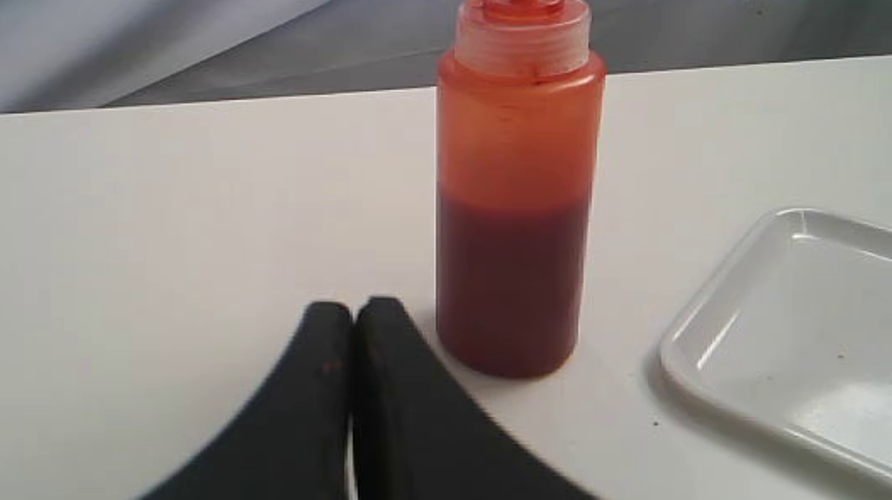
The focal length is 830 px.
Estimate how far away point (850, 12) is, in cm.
131.6
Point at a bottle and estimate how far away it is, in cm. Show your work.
Position in the image: (518, 192)
Opposite edges: (437, 109), (599, 126)
Size in pixels = √((599 − 437)² + (126 − 109)²) = 163 px
True size ≈ 6.8 cm
Distance from the camera = focal length × true size ÷ size in pixels = 830 × 6.8 ÷ 163 = 34.6 cm
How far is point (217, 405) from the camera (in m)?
0.387
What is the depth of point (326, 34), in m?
1.221
